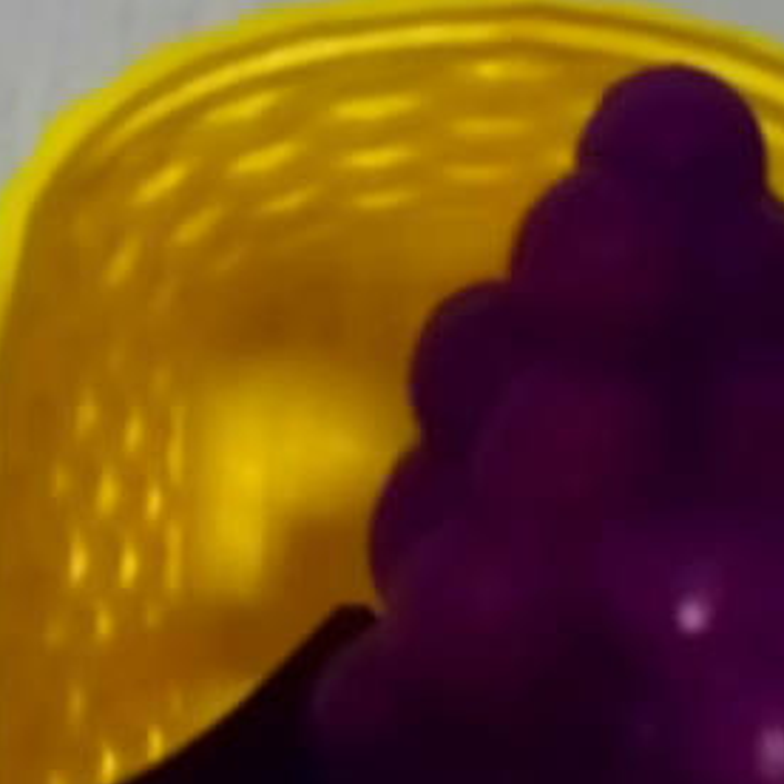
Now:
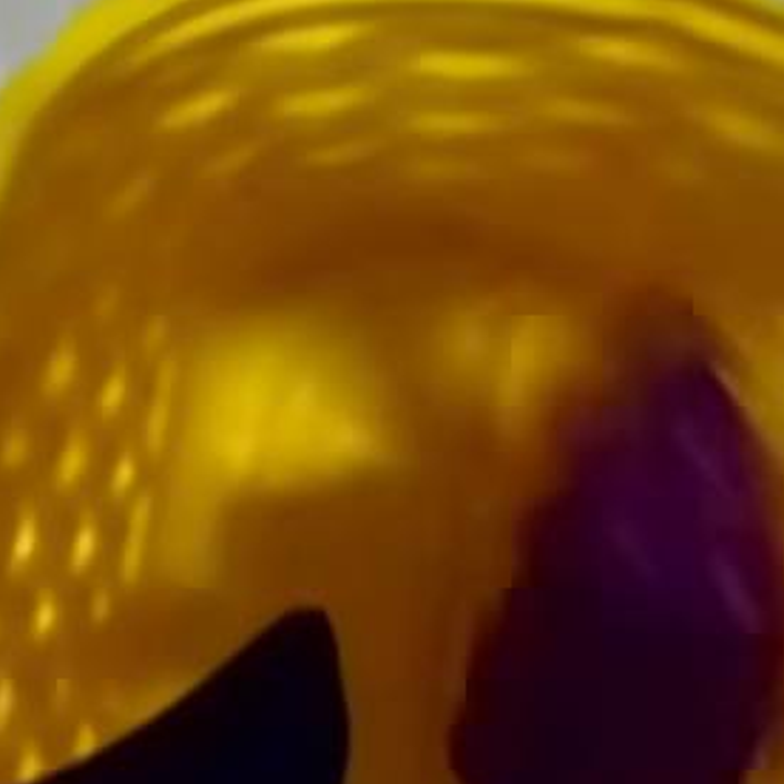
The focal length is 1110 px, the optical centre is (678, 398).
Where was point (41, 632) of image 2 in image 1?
[102, 637]
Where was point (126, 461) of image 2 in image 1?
[154, 491]
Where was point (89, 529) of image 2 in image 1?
[132, 550]
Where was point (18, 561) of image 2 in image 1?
[75, 578]
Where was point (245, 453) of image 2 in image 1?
[256, 476]
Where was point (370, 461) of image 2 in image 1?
[364, 462]
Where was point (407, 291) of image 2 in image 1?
[371, 310]
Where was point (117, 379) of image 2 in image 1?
[136, 419]
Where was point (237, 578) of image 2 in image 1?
[265, 583]
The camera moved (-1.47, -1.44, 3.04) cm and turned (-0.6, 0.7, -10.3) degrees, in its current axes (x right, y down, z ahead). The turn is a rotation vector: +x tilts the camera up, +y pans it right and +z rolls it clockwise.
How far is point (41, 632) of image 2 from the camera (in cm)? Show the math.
Same point in image 1: (102, 637)
Lens distortion: too large to triangulate
Estimated depth ≈ 15.7 cm
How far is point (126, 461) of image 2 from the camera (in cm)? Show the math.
Same point in image 1: (154, 491)
Lens distortion: too large to triangulate
Estimated depth ≈ 18.6 cm
